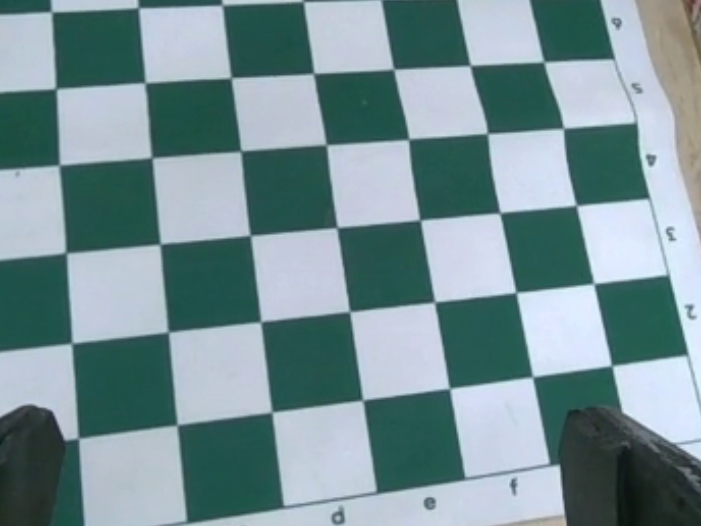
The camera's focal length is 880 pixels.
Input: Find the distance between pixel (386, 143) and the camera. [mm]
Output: 388 mm
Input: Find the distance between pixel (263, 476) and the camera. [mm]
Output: 339 mm
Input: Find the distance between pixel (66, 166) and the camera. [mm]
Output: 362 mm
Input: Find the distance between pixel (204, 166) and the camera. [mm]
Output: 372 mm
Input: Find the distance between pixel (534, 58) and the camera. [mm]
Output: 415 mm
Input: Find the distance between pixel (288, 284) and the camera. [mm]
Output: 363 mm
